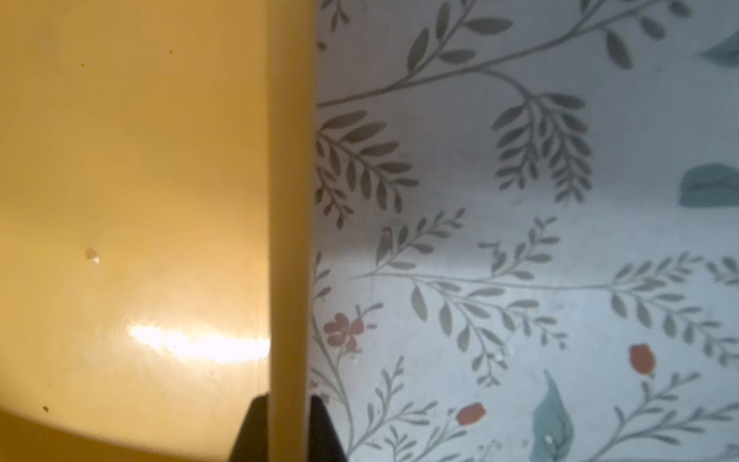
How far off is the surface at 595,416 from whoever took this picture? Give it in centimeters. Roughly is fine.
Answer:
I'd say 14 cm.
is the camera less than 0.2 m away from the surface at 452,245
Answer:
yes
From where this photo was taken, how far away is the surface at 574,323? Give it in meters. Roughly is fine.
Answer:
I'd say 0.13 m.
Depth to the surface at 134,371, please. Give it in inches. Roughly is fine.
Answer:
5 in or so.
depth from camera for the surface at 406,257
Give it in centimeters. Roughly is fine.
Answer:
Its depth is about 12 cm.
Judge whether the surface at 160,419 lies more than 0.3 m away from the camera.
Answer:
no
